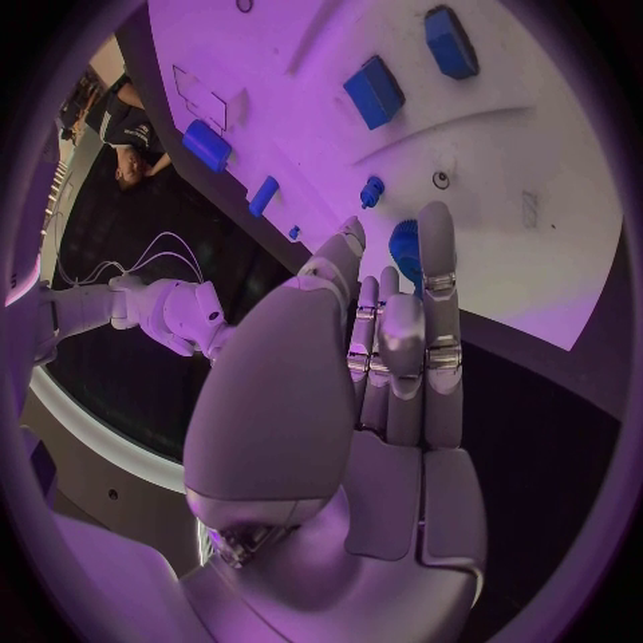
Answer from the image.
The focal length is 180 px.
Operator: So which is further, the spot at <389, 162> or the spot at <307, 225>?
A: the spot at <389, 162>
B: the spot at <307, 225>
Robot: B
Operator: So which is further, the spot at <295, 213> or the spot at <407, 197>?
A: the spot at <295, 213>
B: the spot at <407, 197>
Robot: A
Operator: So which is further, the spot at <268, 146> or the spot at <445, 145>?
A: the spot at <268, 146>
B: the spot at <445, 145>
Robot: A
